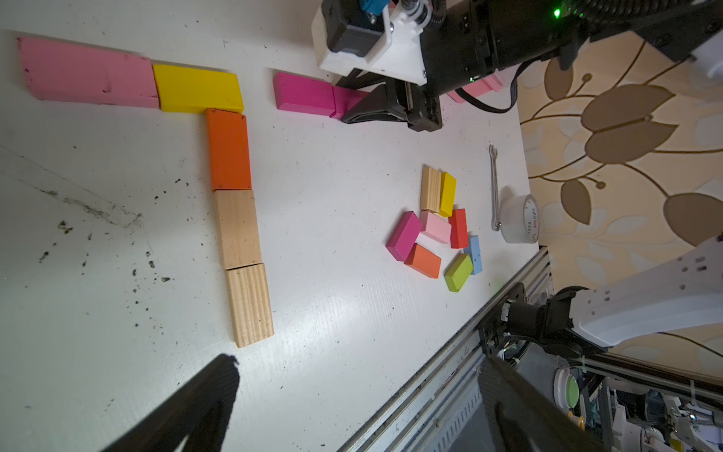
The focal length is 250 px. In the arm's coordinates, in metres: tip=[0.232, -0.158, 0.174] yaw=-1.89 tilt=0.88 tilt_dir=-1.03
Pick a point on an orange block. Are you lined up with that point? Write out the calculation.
Orange block: at (228, 151)
Spot straight below the gripper: (250, 312)
Offset right in the picture ≈ -0.025 m
Offset up in the picture ≈ 0.121 m
Picture right, in the arm's axes = (cos(yaw), sin(yaw)) = (cos(-1.89), sin(-1.89)) = (-0.314, -0.949)
Picture up, in the arm's axes = (-sin(yaw), cos(yaw)) = (0.949, -0.314)
Move = offset right × picture right + offset up × picture up = -0.025 × (-0.314, -0.949) + 0.121 × (0.949, -0.314) = (0.123, -0.014) m
New position = tip + move = (0.232, -0.158) + (0.123, -0.014) = (0.355, -0.172) m
Length of the move = √(0.123² + (-0.014)²) = 0.124 m
Lined up (within 0.02 m)? 0.124 ≥ 0.02, so no
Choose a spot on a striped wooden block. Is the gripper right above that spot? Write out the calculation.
Striped wooden block: at (250, 306)
Spot straight below the gripper: (250, 312)
Offset right in the picture ≈ 0.001 m
Offset up in the picture ≈ 0.004 m
Picture right, in the arm's axes = (cos(yaw), sin(yaw)) = (cos(-1.89), sin(-1.89)) = (-0.314, -0.949)
Picture up, in the arm's axes = (-sin(yaw), cos(yaw)) = (0.949, -0.314)
Move = offset right × picture right + offset up × picture up = 0.001 × (-0.314, -0.949) + 0.004 × (0.949, -0.314) = (0.003, -0.002) m
New position = tip + move = (0.232, -0.158) + (0.003, -0.002) = (0.235, -0.160) m
Length of the move = √(0.003² + (-0.002)²) = 0.004 m
Lined up (within 0.02 m)? 0.004 < 0.02, so yes
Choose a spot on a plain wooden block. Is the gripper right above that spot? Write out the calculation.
Plain wooden block: at (236, 228)
Spot straight below the gripper: (250, 312)
Offset right in the picture ≈ -0.015 m
Offset up in the picture ≈ 0.064 m
Picture right, in the arm's axes = (cos(yaw), sin(yaw)) = (cos(-1.89), sin(-1.89)) = (-0.314, -0.949)
Picture up, in the arm's axes = (-sin(yaw), cos(yaw)) = (0.949, -0.314)
Move = offset right × picture right + offset up × picture up = -0.015 × (-0.314, -0.949) + 0.064 × (0.949, -0.314) = (0.065, -0.006) m
New position = tip + move = (0.232, -0.158) + (0.065, -0.006) = (0.297, -0.164) m
Length of the move = √(0.065² + (-0.006)²) = 0.065 m
Lined up (within 0.02 m)? 0.065 ≥ 0.02, so no
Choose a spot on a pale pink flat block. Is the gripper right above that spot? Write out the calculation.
Pale pink flat block: at (88, 72)
Spot straight below the gripper: (250, 312)
Offset right in the picture ≈ -0.108 m
Offset up in the picture ≈ 0.149 m
Picture right, in the arm's axes = (cos(yaw), sin(yaw)) = (cos(-1.89), sin(-1.89)) = (-0.314, -0.949)
Picture up, in the arm's axes = (-sin(yaw), cos(yaw)) = (0.949, -0.314)
Move = offset right × picture right + offset up × picture up = -0.108 × (-0.314, -0.949) + 0.149 × (0.949, -0.314) = (0.175, 0.056) m
New position = tip + move = (0.232, -0.158) + (0.175, 0.056) = (0.407, -0.102) m
Length of the move = √(0.175² + 0.056²) = 0.184 m
Lined up (within 0.02 m)? 0.184 ≥ 0.02, so no
